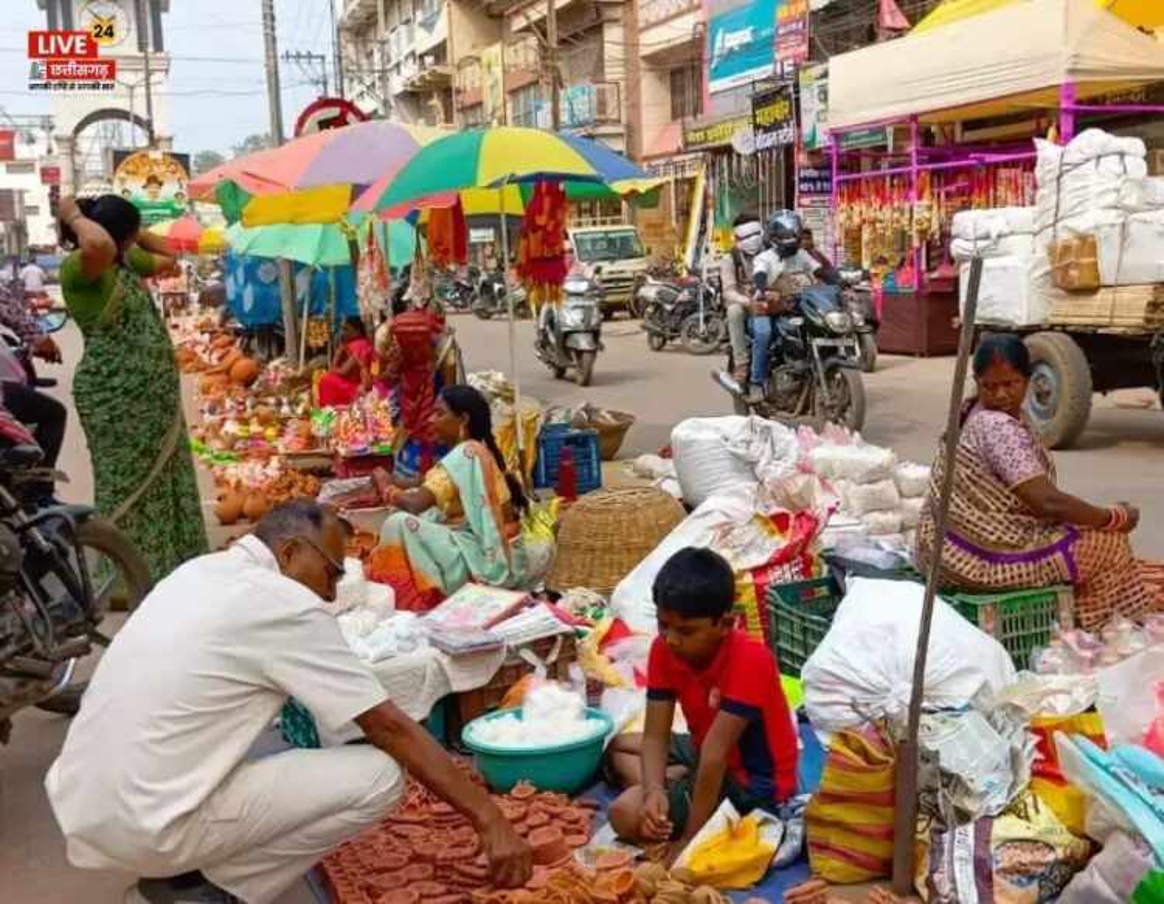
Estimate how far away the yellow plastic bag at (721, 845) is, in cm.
339.3
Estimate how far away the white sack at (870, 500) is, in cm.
637.9
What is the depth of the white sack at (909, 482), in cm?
662.5
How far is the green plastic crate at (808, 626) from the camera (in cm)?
488.7
